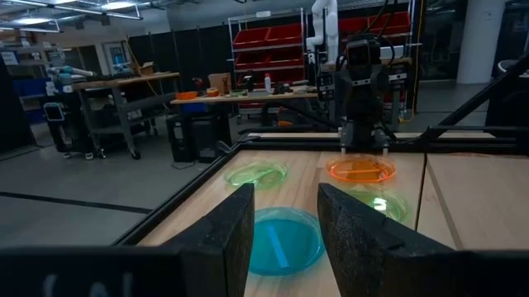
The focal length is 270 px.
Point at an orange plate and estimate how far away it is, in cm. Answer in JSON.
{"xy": [359, 168], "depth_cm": 63.2}
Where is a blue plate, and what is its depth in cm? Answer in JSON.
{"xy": [289, 247], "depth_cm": 39.7}
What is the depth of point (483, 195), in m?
0.480
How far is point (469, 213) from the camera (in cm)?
43.6
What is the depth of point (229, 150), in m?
0.812
